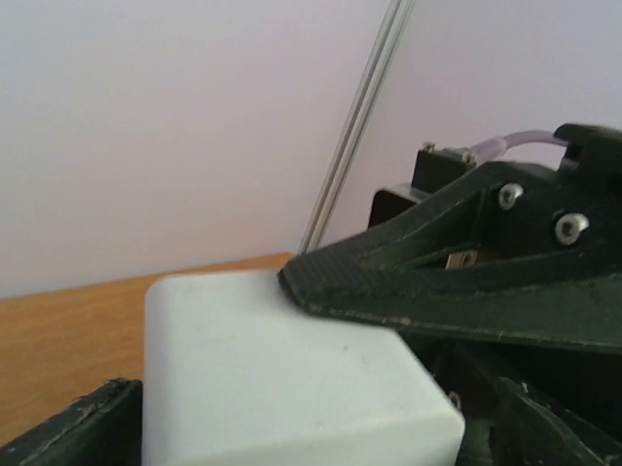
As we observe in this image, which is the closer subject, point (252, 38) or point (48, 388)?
point (48, 388)

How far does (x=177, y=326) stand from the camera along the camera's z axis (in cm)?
8.3

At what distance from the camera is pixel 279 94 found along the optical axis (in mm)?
712

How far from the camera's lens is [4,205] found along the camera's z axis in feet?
1.680

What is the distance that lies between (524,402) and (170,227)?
0.664 metres

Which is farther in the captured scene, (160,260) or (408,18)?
(408,18)

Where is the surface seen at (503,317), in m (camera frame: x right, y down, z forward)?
(0.036, 0.016, 0.086)

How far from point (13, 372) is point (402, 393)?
0.524 metres

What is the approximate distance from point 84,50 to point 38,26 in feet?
0.156

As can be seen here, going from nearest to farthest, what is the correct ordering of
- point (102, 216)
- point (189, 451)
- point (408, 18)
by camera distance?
point (189, 451) < point (102, 216) < point (408, 18)

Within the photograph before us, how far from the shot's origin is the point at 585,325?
0.085m

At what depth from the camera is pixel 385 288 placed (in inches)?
3.46

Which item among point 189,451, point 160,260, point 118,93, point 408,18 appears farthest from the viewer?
point 408,18

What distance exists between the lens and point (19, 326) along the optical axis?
527 millimetres

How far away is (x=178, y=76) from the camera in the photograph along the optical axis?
22.86 inches

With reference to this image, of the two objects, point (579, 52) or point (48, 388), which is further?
point (579, 52)

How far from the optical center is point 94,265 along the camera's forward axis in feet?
2.079

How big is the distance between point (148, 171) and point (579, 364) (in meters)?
0.593

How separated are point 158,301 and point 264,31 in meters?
0.617

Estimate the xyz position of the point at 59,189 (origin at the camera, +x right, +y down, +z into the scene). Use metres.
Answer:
(-0.295, -0.052, 0.547)

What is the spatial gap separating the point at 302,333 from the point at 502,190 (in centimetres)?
6.7

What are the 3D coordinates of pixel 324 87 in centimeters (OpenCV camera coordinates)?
(2.3, -24.2, 77.5)

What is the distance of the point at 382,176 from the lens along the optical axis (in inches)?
33.49
